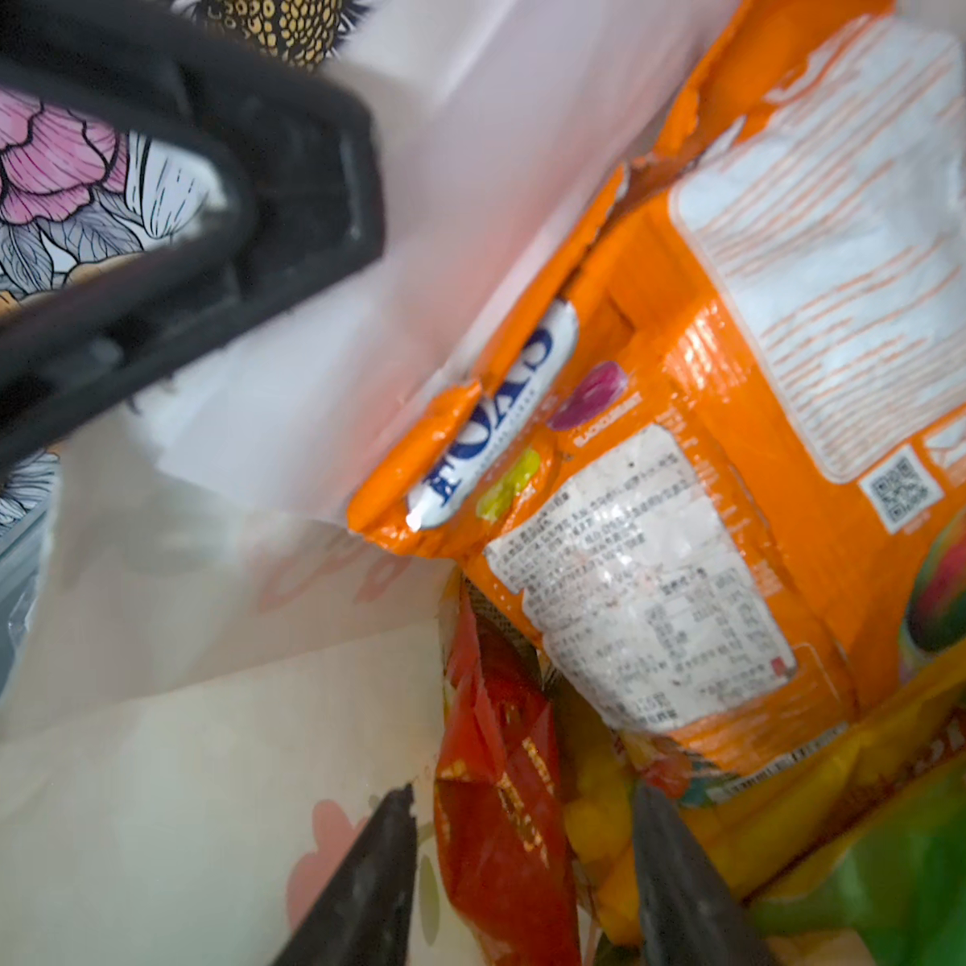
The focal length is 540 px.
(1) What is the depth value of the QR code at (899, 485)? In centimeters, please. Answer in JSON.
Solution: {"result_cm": 10.0}
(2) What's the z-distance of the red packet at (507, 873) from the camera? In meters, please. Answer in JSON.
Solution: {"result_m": 0.136}
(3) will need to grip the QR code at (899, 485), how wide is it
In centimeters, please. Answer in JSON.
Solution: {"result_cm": 1.1}
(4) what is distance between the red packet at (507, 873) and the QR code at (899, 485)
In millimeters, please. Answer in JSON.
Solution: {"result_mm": 121}
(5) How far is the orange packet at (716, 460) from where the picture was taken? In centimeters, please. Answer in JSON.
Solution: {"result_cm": 10.1}
